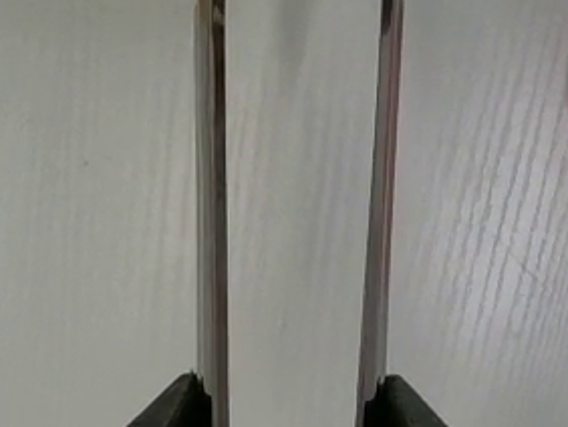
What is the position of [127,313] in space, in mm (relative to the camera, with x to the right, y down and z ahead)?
(-52, 34, 266)

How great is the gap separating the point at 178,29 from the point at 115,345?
106 mm

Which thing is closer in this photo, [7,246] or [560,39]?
[560,39]

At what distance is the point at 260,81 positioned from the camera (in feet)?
0.820

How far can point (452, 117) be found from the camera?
24.8 centimetres

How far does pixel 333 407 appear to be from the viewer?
267mm

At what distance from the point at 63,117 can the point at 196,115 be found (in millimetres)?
43

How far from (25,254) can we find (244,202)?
76mm

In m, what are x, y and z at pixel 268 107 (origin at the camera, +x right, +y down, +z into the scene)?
(-0.005, -0.033, 0.251)

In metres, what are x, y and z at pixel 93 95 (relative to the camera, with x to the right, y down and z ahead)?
(-0.060, -0.037, 0.254)

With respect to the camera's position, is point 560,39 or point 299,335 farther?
point 299,335

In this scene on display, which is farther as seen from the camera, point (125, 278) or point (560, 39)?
point (125, 278)

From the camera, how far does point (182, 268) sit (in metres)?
0.262

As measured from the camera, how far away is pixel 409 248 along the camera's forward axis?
25.6 centimetres

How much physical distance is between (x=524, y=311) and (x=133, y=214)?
0.132 meters

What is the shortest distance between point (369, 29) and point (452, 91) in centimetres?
3.2

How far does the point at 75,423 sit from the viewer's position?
0.274 meters

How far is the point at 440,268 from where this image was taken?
0.842 feet

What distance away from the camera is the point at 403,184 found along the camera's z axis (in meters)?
0.253

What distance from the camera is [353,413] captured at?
0.267 m

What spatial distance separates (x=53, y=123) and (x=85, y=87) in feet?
0.052
